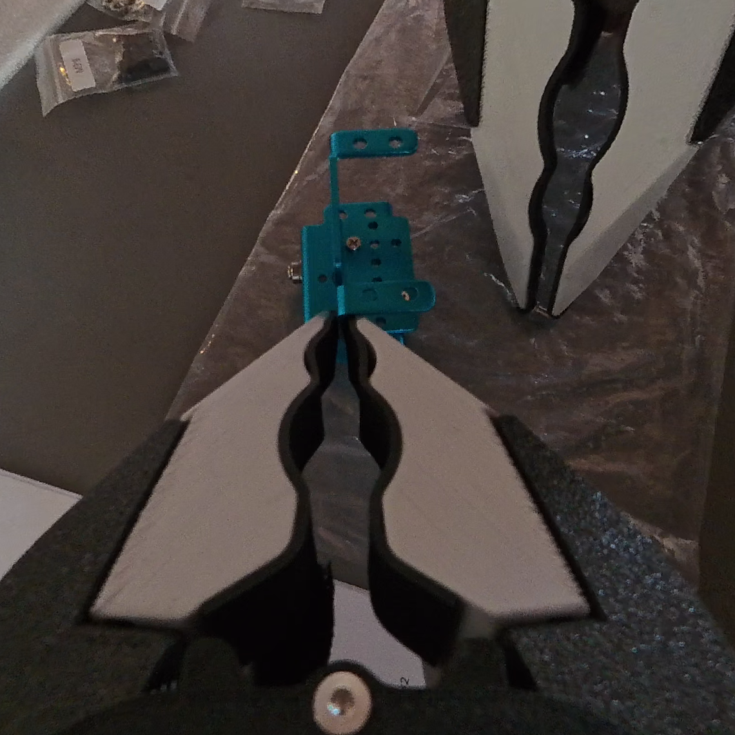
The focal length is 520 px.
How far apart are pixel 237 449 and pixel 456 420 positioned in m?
0.04

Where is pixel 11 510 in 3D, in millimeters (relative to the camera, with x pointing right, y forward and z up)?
(-117, 166, -47)

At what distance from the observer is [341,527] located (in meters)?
0.17

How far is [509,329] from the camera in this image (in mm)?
192

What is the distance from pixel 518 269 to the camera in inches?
7.08

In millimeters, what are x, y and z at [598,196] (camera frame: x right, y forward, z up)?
(69, 159, 51)

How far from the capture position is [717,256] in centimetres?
20.3

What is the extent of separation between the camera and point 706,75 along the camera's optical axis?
0.14 metres

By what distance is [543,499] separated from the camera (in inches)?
3.16

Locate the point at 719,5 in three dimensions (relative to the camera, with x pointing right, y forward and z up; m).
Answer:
(0.086, 0.131, 0.089)

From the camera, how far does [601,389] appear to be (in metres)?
0.18

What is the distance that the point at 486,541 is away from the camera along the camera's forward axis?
0.07 metres

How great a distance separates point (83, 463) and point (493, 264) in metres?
0.16

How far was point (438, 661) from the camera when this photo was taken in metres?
0.07
